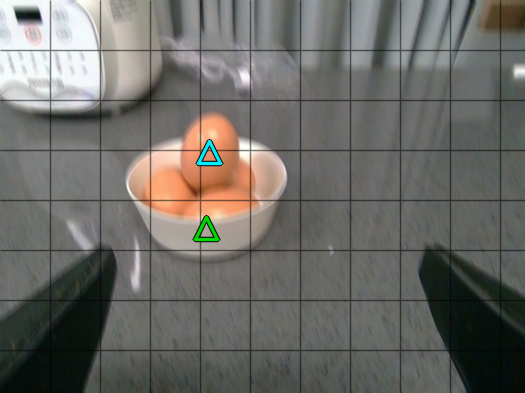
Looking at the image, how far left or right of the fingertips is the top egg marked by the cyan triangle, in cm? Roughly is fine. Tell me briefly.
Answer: Close to 2 cm to the left.
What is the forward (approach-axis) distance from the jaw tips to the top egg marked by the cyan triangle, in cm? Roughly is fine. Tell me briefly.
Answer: 15 cm from the fingertips.
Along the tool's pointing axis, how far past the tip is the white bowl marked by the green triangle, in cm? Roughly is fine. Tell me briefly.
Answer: Around 11 cm forward.
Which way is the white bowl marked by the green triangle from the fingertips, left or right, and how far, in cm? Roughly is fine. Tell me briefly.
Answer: Probably 2 cm to the left.
